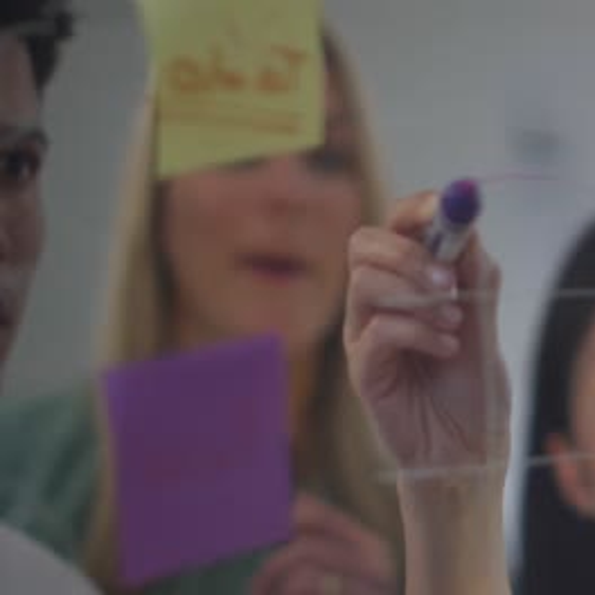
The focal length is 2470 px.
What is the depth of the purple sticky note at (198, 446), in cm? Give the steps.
Edge pixels: (197, 350), (197, 567)
True size ≈ 9.7 cm
Size in pixels = 567 - 350 = 217 px
Distance = focal length · true size / size in pixels = 2470 · 9.7 / 217 = 110.4 cm
